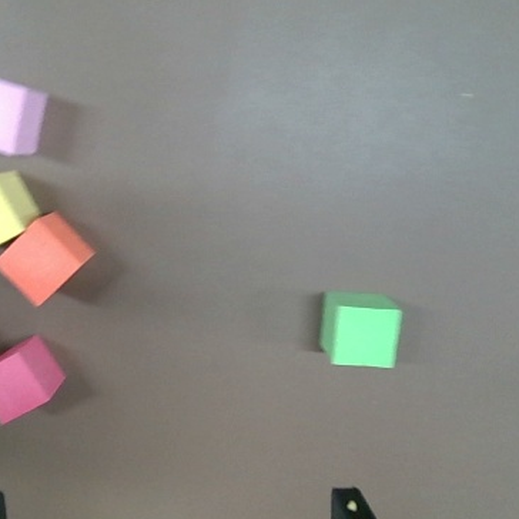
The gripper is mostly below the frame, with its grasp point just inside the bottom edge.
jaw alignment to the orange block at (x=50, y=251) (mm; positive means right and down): [-134, -60]
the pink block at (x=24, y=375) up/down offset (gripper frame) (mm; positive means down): 65
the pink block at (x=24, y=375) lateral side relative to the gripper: left
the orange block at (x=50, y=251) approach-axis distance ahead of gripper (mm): 368
